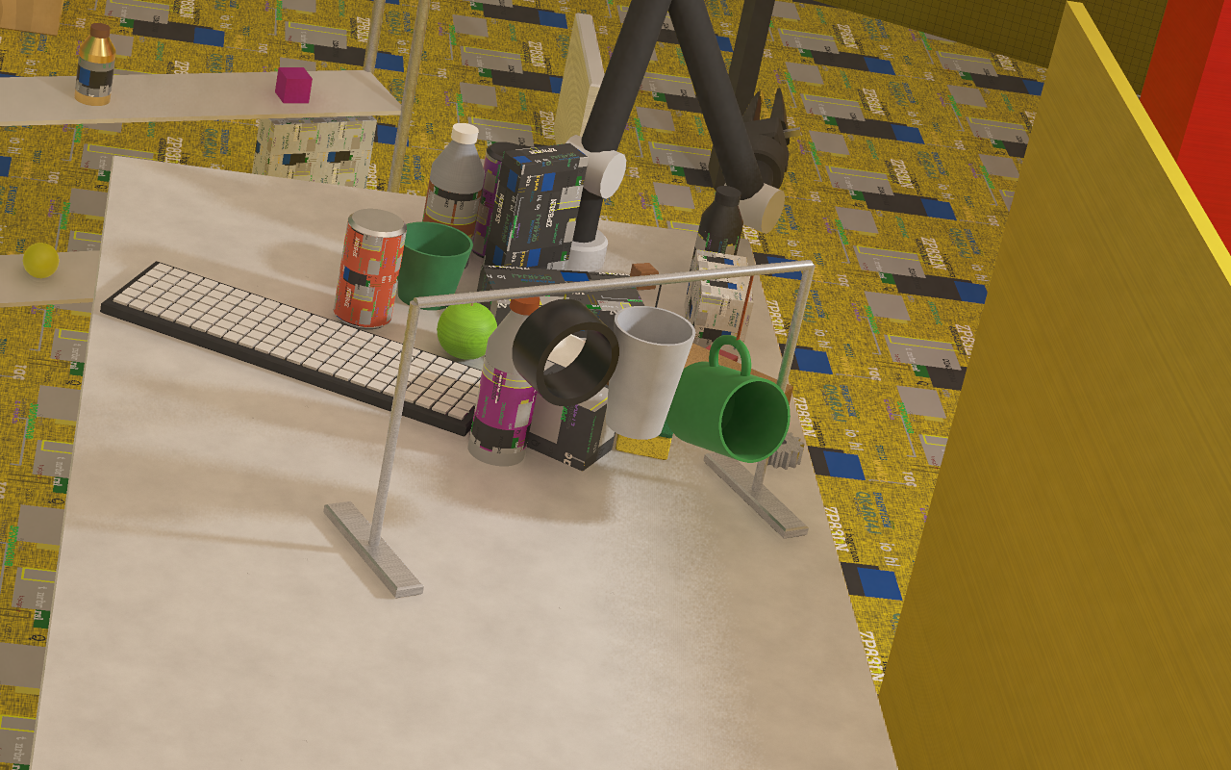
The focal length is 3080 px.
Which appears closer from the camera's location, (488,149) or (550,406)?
(550,406)

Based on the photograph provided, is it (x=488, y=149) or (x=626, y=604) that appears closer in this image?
(x=626, y=604)

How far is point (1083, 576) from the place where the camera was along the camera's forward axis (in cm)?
340.7

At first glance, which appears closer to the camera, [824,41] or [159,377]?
[159,377]

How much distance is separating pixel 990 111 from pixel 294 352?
325.3 cm

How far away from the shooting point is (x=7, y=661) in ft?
13.04

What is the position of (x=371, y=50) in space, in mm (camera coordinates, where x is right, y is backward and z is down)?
(-401, -5058, -550)

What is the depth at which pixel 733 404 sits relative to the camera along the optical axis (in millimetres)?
3222

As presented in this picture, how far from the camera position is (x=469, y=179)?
139.74 inches

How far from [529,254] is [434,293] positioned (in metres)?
0.14

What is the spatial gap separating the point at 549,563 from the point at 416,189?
8.150 ft

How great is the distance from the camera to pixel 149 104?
15.751ft

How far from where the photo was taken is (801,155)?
5.94 m

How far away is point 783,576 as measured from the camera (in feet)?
10.27

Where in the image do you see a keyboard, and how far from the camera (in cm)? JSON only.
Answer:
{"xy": [297, 345], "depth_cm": 333.7}

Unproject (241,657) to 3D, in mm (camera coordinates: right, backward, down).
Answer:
(-343, -2821, 250)

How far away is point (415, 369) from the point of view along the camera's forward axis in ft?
10.95

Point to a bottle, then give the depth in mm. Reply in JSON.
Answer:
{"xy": [503, 396], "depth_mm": 3182}

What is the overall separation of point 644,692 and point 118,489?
570mm
